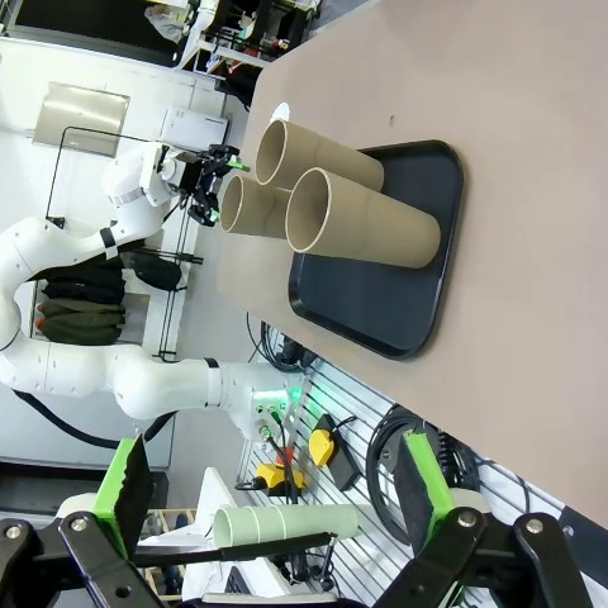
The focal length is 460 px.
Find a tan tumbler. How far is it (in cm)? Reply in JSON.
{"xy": [338, 218], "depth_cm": 41.2}
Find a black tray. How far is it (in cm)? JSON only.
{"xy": [380, 307], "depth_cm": 57.1}
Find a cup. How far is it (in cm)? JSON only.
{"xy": [253, 208], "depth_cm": 62.3}
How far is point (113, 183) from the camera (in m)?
0.866
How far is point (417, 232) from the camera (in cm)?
46.7
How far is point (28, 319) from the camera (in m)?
3.940
